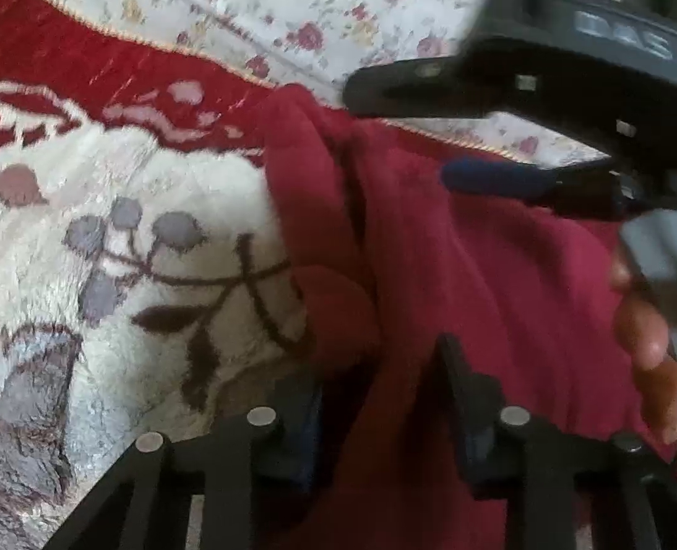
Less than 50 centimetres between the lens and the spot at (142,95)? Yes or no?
yes
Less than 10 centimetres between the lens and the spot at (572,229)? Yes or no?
no
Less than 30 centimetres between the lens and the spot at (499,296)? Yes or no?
yes
